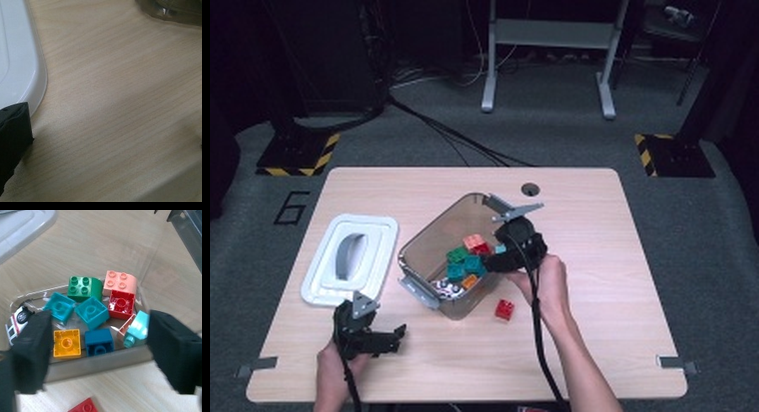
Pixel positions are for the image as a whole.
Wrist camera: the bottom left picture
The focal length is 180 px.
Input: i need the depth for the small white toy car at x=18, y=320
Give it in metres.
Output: Estimated at 0.207 metres.
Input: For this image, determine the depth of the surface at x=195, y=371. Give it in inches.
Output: Estimated at 3.0 inches.
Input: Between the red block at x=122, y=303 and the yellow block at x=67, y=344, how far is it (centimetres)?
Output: Roughly 9.0 centimetres.
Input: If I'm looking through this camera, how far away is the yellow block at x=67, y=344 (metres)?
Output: Approximately 0.219 metres.
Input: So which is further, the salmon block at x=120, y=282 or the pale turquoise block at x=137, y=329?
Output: Farther: the salmon block
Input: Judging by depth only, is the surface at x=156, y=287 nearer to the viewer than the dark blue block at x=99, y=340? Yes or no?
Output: No.
